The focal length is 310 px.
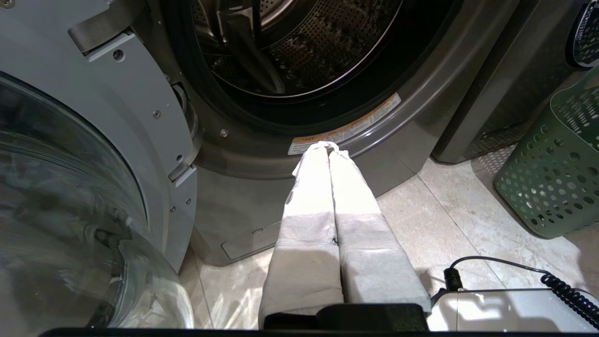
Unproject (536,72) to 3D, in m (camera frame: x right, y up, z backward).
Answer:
(0.532, 0.228, -0.666)

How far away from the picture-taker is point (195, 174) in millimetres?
377

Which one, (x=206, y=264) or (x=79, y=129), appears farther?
(x=206, y=264)

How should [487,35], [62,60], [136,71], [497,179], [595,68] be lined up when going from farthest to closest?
[497,179] > [595,68] > [487,35] > [136,71] > [62,60]

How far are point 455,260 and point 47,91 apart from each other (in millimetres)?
872

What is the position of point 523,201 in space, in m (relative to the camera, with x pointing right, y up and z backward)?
(0.603, -0.069, -0.803)

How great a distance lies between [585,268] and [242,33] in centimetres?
109.7

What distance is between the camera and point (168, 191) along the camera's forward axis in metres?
0.348

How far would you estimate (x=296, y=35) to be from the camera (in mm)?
862

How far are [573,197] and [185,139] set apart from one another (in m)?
0.813

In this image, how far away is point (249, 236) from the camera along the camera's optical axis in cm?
72.3

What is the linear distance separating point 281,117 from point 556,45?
58.0 cm

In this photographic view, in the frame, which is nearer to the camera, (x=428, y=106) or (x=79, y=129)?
(x=79, y=129)

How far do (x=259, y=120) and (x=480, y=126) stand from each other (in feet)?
2.074

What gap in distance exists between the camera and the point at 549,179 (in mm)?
705

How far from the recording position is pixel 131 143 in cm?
27.9

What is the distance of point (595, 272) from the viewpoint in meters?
0.777

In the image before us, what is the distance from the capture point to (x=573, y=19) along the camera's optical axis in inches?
22.14

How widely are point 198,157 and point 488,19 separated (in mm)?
536

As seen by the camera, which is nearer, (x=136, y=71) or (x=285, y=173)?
(x=136, y=71)

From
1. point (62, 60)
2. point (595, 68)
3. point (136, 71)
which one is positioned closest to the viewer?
point (62, 60)

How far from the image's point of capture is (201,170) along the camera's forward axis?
47.8cm

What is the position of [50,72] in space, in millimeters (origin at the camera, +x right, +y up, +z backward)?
(-163, 69, -202)
